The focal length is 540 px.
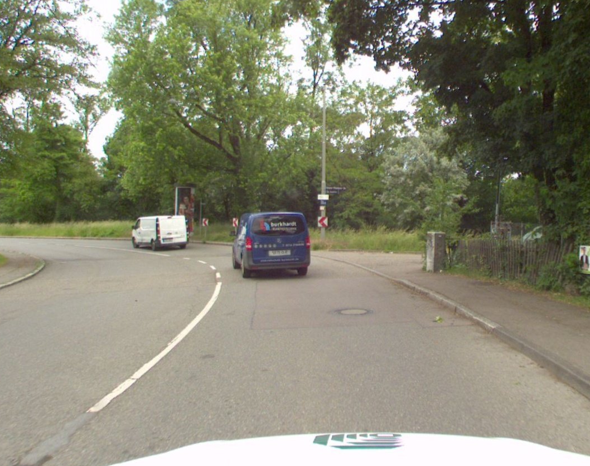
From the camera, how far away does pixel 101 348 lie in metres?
7.05

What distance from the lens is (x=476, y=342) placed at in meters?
6.27

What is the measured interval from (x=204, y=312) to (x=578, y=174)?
23.9 ft

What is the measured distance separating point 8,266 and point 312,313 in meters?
18.4

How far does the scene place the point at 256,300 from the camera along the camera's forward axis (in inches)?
420

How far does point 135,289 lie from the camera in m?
13.9

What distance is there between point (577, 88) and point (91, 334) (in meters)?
9.13

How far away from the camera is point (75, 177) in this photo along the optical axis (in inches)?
2366

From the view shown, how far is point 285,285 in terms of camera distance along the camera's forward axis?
13429 millimetres

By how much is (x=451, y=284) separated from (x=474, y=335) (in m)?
4.41

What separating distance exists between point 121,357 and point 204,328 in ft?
5.96

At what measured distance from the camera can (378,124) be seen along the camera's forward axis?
47.9m

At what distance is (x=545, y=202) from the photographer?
11.6 metres

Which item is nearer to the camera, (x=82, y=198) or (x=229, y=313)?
(x=229, y=313)

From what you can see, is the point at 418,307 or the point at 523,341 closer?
the point at 523,341

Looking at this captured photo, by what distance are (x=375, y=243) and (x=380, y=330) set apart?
1890 cm

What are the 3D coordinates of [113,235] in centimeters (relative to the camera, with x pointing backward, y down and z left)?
(-4692, 20, 1482)

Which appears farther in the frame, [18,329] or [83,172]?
[83,172]

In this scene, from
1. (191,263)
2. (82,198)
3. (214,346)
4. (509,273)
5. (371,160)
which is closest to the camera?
(214,346)

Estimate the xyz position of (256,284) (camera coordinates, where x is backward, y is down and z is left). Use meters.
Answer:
(-13.77, 1.25, 0.88)

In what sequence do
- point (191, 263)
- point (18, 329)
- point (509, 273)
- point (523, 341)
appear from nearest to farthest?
point (523, 341), point (18, 329), point (509, 273), point (191, 263)

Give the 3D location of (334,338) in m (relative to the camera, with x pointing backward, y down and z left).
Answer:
(-7.02, 1.36, -0.55)

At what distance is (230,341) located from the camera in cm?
710
